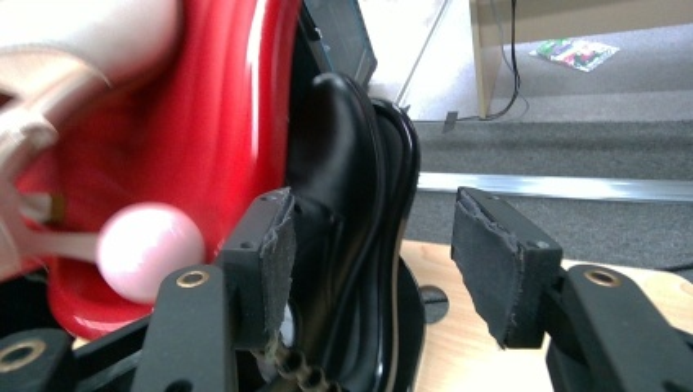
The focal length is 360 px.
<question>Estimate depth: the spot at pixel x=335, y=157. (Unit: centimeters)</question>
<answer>I'd say 27.0 centimeters.</answer>
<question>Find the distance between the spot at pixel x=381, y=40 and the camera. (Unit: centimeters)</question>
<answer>It's 232.9 centimeters away.</answer>
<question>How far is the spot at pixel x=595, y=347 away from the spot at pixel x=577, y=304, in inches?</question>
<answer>Best guess: 0.3 inches.</answer>
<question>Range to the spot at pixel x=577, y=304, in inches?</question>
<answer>I'd say 2.4 inches.</answer>
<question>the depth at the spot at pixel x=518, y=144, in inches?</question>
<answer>Somewhere near 55.8 inches.</answer>
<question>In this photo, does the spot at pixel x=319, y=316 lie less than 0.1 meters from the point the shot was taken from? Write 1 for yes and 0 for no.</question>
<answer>0</answer>
